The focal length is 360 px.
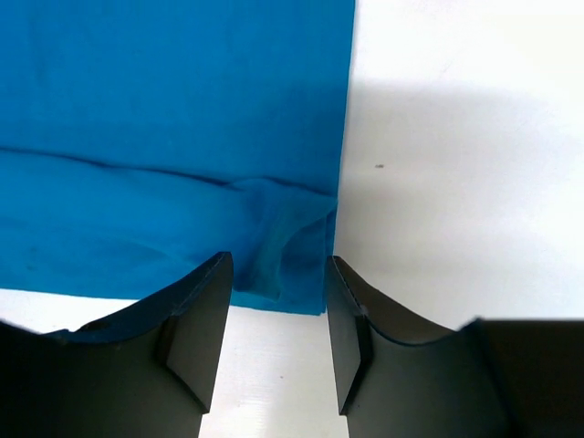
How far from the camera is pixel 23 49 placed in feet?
0.573

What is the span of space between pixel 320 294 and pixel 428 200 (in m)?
0.085

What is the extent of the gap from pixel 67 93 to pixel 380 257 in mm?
194

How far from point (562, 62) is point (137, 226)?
0.239m

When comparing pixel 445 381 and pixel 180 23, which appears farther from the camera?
pixel 180 23

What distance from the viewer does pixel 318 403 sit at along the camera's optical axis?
277 millimetres

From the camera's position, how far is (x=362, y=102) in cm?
17.8

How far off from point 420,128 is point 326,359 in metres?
0.168

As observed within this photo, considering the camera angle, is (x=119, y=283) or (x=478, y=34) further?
(x=119, y=283)

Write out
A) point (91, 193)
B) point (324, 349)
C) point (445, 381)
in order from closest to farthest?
point (445, 381) < point (91, 193) < point (324, 349)

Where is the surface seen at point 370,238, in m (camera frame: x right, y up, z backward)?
(0.046, -0.008, -0.211)

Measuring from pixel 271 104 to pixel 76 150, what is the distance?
0.369 ft

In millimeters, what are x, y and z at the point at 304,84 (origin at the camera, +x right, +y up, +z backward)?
(6, 69, -175)

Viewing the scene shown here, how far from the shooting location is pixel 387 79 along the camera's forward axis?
0.567ft

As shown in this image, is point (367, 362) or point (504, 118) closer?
point (367, 362)

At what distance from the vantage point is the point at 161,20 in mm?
166

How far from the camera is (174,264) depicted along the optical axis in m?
0.224

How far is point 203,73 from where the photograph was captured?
17.5 cm

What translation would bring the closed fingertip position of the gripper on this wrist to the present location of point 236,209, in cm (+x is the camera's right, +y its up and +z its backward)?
(-2.5, 2.5, -5.5)

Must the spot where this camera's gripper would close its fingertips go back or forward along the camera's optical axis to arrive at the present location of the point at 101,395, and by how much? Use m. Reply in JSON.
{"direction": "back", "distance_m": 0.094}

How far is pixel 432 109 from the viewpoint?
178 millimetres

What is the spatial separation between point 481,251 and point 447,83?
100 millimetres

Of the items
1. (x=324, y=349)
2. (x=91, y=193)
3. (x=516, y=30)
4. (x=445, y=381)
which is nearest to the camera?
(x=445, y=381)

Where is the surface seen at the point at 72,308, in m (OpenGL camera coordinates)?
(-0.153, -0.059, -0.247)

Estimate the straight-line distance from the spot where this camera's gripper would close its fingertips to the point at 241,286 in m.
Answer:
0.069

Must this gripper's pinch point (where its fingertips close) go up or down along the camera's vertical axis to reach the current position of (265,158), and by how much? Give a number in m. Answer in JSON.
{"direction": "up", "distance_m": 0.052}

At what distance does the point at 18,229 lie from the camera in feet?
0.722
